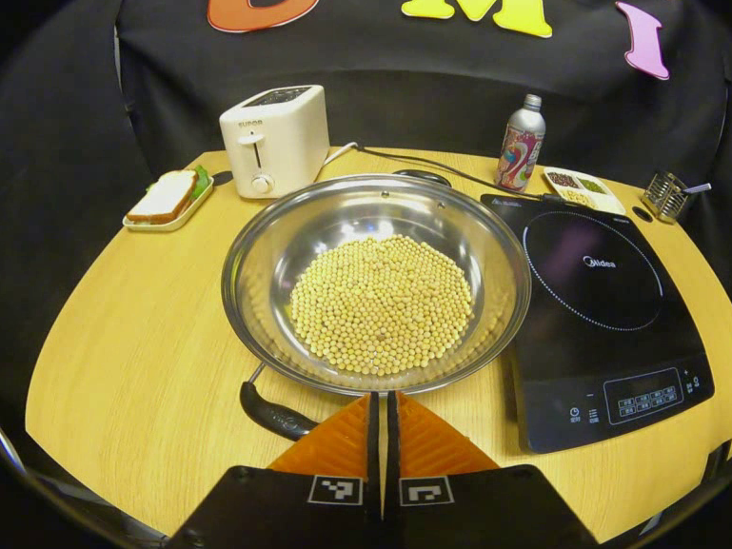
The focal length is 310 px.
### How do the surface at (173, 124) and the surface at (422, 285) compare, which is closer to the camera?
the surface at (422, 285)

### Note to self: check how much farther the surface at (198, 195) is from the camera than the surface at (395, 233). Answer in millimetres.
90mm

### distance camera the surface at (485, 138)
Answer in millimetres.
608mm

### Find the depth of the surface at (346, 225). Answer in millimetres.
331mm

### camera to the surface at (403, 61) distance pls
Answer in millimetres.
494mm

